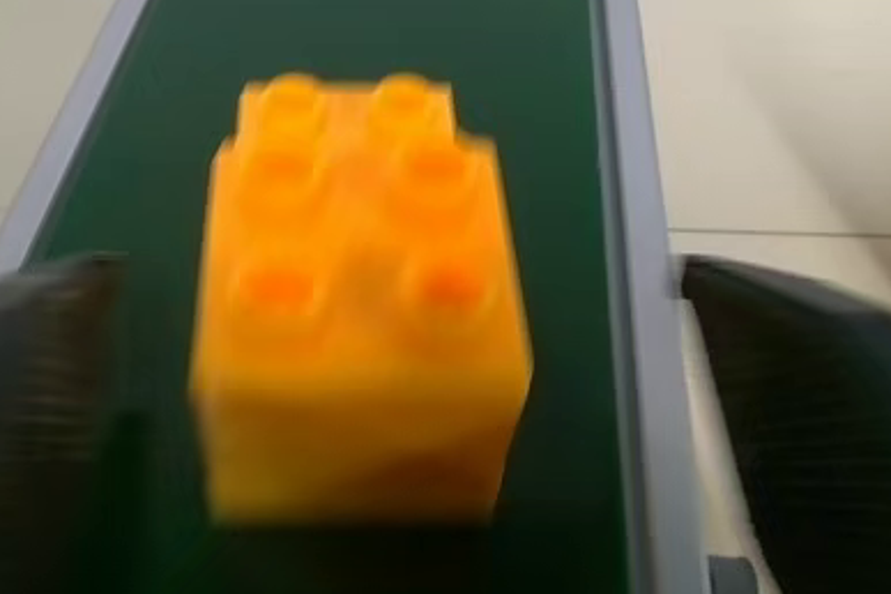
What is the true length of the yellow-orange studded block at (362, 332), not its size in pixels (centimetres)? 5.2 cm.
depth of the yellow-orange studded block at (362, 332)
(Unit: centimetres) 8.3 cm.
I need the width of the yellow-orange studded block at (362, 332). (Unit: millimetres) 31 mm.
